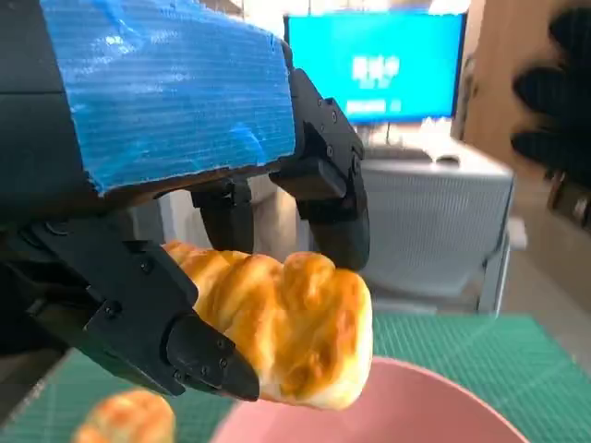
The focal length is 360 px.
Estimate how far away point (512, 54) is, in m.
3.128
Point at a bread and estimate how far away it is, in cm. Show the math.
Location: (138, 415)
Endpoints: (88, 416), (174, 416)
Size in pixels = 174 - 88 = 86 px
True size ≈ 6.6 cm
Depth = focal length * true size / size in pixels = 360 * 6.6 / 86 = 27.6 cm
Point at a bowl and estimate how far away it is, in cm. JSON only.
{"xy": [407, 403], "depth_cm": 27.2}
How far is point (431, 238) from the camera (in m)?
1.050
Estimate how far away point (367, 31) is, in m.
1.182
